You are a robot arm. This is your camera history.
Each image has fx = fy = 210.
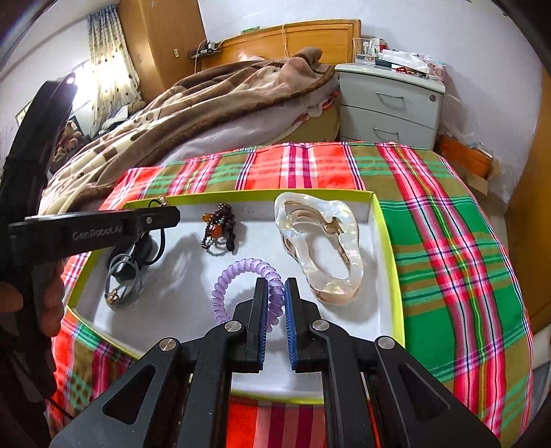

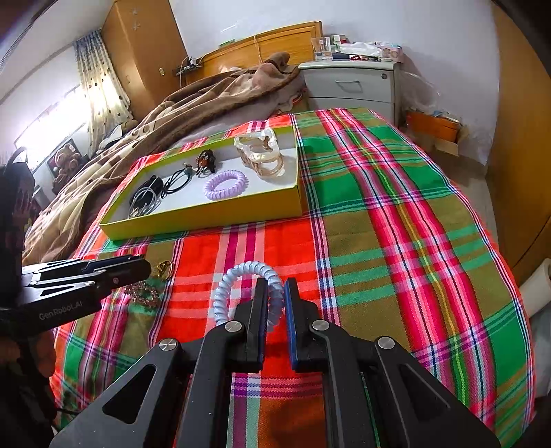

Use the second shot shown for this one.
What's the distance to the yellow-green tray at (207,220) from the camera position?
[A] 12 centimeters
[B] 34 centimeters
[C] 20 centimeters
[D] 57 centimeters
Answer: [C] 20 centimeters
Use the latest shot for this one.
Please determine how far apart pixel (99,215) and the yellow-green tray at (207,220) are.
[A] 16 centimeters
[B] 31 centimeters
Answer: [B] 31 centimeters
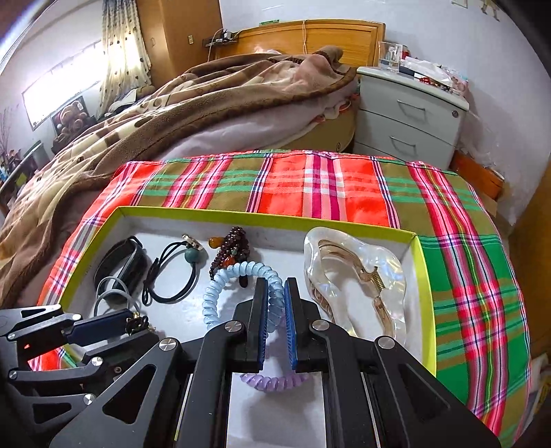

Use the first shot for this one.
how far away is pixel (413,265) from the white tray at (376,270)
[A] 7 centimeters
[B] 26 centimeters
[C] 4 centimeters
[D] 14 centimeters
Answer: [C] 4 centimeters
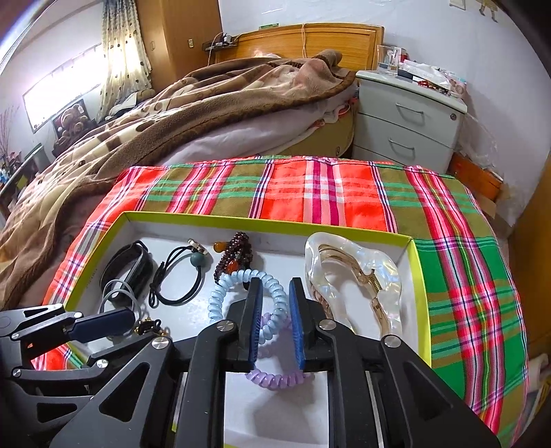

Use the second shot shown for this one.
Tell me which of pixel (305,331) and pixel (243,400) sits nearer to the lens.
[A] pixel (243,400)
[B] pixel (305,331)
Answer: [B] pixel (305,331)
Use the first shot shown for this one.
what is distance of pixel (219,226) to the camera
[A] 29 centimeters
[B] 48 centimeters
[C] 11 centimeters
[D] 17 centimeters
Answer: [D] 17 centimeters
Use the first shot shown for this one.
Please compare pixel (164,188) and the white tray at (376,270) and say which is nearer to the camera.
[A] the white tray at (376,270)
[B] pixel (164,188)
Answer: [A] the white tray at (376,270)
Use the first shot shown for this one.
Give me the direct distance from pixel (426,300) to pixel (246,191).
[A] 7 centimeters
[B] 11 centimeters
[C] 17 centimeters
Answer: [C] 17 centimeters
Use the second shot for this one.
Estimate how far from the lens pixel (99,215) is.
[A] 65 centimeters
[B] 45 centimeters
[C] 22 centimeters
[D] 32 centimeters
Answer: [D] 32 centimeters
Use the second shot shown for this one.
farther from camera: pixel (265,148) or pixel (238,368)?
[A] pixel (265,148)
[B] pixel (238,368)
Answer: [A] pixel (265,148)
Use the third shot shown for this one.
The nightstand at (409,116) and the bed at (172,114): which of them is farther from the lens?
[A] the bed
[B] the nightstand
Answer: [B] the nightstand
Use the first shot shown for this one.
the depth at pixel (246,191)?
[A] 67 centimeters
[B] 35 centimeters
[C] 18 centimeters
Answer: [C] 18 centimeters
